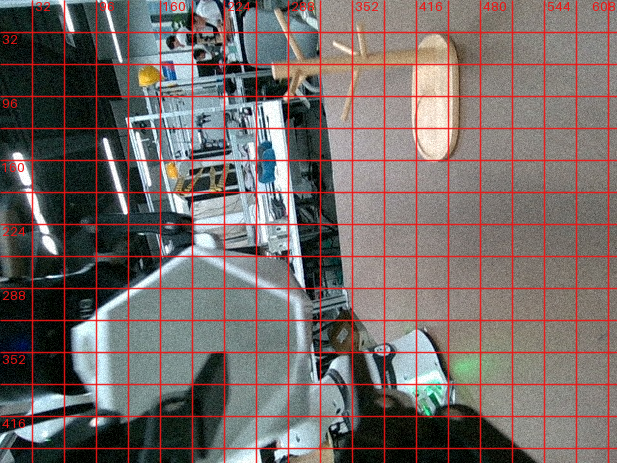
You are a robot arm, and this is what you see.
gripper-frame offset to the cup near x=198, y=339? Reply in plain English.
To touch the cup near x=198, y=339, the robot must shift its gripper 0.044 metres to the left, 0.006 metres up and 0.019 metres forward.

